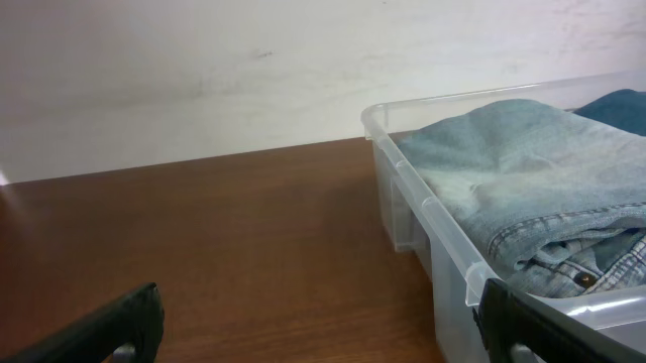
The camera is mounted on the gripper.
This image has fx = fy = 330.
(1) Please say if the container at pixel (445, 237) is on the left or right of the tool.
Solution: right
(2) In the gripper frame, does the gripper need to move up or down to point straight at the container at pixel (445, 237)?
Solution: down
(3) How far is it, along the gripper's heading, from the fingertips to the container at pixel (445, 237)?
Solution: 6.8 centimetres
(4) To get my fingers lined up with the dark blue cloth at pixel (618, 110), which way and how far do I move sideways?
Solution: right 30.9 centimetres
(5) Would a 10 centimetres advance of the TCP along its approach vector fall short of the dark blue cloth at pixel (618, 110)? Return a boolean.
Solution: true
